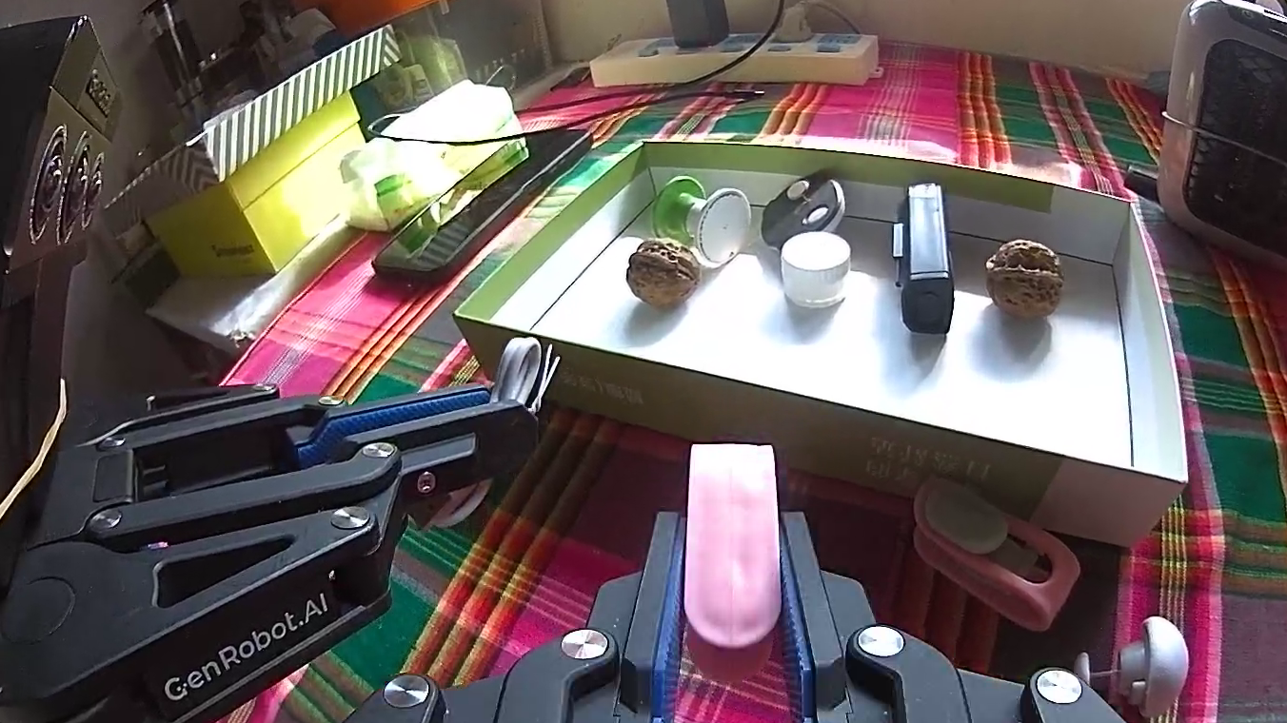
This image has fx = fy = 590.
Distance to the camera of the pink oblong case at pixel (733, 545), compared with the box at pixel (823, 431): closer.
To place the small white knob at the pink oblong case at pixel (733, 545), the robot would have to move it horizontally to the left in the image.
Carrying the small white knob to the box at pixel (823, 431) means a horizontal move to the left in the frame.
